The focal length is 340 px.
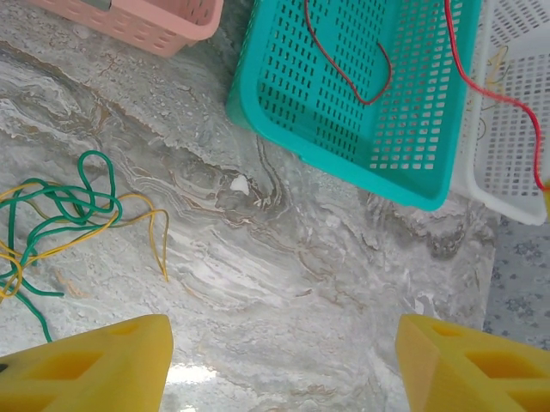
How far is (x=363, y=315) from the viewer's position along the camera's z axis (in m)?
0.449

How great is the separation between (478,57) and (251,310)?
1.299 ft

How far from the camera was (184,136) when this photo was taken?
30.4cm

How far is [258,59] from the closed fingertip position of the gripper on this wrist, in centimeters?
18.7

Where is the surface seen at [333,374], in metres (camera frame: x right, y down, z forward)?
(0.067, 0.211, 0.421)

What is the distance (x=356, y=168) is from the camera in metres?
0.280

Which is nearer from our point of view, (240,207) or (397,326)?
(240,207)

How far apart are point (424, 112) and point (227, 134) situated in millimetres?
233

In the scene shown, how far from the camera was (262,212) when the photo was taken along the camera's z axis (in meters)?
0.354

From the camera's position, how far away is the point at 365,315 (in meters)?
0.451

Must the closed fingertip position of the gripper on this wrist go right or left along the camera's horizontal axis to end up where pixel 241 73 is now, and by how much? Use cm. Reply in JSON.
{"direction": "left", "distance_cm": 2.6}

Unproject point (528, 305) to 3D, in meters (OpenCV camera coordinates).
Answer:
(0.492, 0.195, 0.657)

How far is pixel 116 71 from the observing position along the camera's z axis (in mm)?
270

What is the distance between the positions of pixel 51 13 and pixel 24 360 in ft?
0.895

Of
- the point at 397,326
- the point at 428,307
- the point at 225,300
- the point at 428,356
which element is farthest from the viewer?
the point at 428,307

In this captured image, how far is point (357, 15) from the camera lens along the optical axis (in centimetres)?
41.9

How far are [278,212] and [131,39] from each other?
207mm

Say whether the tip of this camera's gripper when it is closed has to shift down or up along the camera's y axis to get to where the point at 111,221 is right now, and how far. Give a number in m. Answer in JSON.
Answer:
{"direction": "up", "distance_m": 0.023}

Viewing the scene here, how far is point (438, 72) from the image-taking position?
1.289 ft

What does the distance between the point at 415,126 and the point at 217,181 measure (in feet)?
0.792

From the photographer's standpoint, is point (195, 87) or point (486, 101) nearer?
point (195, 87)

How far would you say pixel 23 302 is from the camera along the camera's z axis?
0.240 m

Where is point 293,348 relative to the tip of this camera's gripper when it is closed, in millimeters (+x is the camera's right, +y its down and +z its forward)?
(15, 128, 291)

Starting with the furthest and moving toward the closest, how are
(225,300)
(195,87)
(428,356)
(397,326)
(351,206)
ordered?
(397,326) → (351,206) → (225,300) → (195,87) → (428,356)

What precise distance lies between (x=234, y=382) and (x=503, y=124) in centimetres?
60.2

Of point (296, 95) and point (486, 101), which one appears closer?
point (296, 95)

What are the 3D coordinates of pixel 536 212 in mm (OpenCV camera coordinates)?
(410, 9, 531)
